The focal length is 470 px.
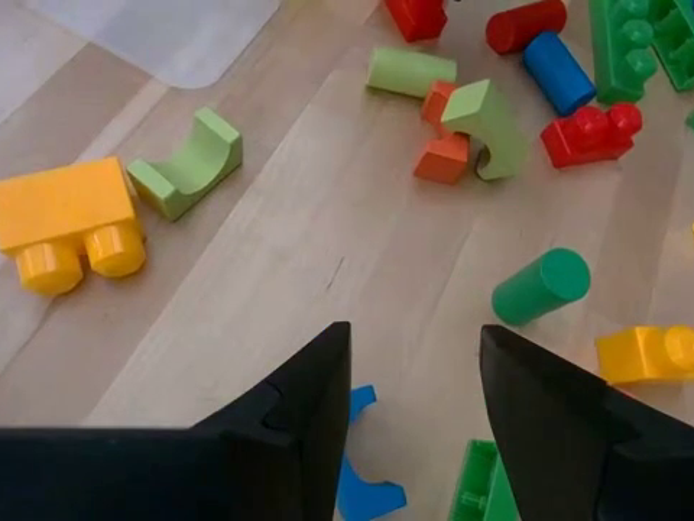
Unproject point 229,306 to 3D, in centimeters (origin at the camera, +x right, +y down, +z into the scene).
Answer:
(-6.8, 2.6, 27.1)

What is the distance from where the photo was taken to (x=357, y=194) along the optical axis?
31.1 cm

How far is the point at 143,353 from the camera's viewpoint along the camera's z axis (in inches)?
10.01

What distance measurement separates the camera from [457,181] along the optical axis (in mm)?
330

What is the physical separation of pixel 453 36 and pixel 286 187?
0.647 feet

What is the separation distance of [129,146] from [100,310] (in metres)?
0.10

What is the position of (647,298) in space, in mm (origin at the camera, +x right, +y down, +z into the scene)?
(215, 27, 327)

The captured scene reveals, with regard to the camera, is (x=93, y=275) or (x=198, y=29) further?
(x=198, y=29)

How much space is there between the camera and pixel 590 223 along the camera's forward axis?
13.39 inches

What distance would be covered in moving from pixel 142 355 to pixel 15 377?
60 mm

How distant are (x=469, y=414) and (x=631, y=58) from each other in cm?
30.6

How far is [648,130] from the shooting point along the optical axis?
38.5 cm

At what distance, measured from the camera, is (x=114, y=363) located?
25.0cm

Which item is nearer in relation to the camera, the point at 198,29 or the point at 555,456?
the point at 555,456

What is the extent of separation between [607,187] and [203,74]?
309 mm

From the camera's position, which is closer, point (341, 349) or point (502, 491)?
point (341, 349)

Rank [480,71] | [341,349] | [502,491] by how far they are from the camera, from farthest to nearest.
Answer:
1. [480,71]
2. [502,491]
3. [341,349]

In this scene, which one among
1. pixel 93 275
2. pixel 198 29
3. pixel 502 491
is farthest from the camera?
pixel 198 29

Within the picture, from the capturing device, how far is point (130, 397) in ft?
0.81

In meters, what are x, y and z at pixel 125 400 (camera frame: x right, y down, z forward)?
(-0.115, 0.073, 0.245)

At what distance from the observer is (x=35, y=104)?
0.29 m

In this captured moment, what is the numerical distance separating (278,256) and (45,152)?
0.15 meters

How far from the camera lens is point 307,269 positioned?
0.943ft
